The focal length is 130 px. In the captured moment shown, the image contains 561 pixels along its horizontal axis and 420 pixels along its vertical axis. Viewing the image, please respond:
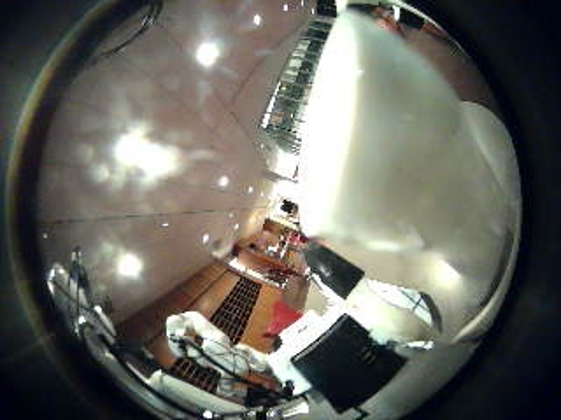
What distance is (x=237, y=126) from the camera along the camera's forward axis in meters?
3.07

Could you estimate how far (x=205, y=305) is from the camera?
8.687 feet

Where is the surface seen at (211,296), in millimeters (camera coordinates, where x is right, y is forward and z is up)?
(-1858, 3007, -2508)

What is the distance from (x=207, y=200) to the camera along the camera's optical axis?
3.14m

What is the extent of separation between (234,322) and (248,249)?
11.525 ft

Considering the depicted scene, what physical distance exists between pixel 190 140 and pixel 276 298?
16.240 ft

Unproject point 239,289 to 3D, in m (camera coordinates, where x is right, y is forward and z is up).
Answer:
(-1.265, 3.819, -2.714)

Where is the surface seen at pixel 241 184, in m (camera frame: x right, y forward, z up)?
(-1.271, 4.453, 0.761)

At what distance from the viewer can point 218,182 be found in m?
3.31

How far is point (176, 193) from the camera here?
6.953 ft

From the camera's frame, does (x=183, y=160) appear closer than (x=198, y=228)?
Yes

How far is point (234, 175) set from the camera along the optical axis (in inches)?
153.07

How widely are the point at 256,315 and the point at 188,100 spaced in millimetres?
5051

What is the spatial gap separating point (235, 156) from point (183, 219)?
7.176 feet

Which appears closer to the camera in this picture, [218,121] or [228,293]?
[218,121]

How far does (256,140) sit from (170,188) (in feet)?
10.64

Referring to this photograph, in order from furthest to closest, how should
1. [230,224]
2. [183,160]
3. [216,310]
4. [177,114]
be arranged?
[230,224], [216,310], [183,160], [177,114]

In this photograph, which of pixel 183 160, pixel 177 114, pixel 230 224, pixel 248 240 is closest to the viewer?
pixel 177 114

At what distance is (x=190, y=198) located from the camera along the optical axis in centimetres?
253.2

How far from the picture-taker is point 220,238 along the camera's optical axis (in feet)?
14.36

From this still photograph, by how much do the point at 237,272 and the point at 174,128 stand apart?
15.383ft

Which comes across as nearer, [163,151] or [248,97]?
[163,151]

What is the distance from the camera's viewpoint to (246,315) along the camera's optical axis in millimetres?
2908
